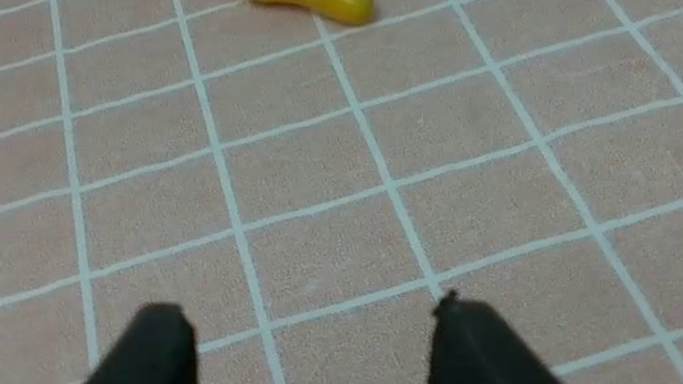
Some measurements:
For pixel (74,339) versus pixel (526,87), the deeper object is pixel (526,87).
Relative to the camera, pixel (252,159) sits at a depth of 36 centimetres.
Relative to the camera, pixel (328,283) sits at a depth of 32 centimetres.
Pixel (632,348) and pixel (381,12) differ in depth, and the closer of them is pixel (632,348).
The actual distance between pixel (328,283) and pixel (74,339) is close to 7 centimetres.
